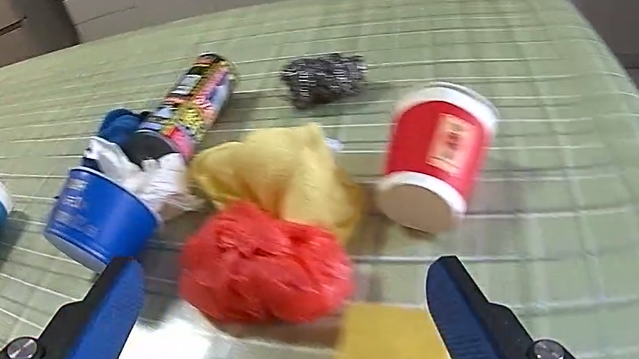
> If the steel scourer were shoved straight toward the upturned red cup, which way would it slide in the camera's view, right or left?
right
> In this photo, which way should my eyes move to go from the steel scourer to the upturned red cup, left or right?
right
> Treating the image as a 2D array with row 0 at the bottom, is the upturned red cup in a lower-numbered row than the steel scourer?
yes
